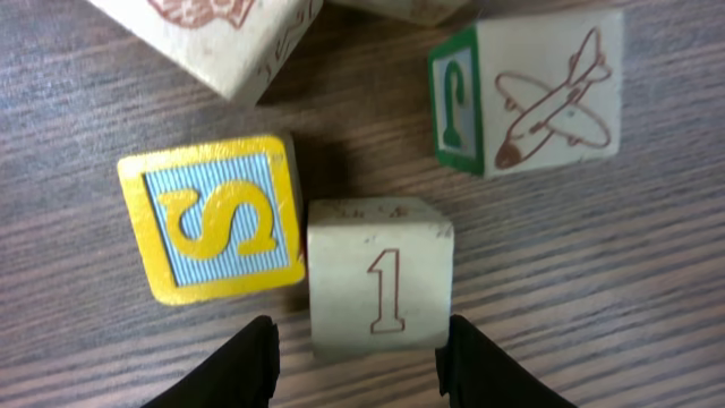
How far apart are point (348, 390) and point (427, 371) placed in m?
0.03

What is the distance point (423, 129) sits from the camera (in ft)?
0.33

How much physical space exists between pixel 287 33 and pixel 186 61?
20 mm

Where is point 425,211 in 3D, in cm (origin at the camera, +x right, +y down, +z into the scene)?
(1.4, 0.2, 8.7)

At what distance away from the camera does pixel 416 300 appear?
78 millimetres

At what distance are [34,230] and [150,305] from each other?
3.4 cm

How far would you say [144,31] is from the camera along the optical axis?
0.06 m

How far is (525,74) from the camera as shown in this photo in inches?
2.74

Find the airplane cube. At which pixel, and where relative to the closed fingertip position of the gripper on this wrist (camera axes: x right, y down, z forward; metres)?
[527,96], offset (0.032, -0.055, -0.025)

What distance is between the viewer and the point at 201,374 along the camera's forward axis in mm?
63

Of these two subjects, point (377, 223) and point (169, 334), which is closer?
point (377, 223)

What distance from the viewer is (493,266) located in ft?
0.37

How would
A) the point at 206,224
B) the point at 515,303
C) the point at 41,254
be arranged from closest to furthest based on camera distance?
1. the point at 206,224
2. the point at 41,254
3. the point at 515,303

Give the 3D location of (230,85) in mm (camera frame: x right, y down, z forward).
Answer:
(-23, -21, 64)

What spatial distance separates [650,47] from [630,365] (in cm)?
10.6

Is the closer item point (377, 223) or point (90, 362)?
point (377, 223)

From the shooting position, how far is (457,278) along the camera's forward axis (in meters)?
0.11

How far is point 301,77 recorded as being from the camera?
0.09m
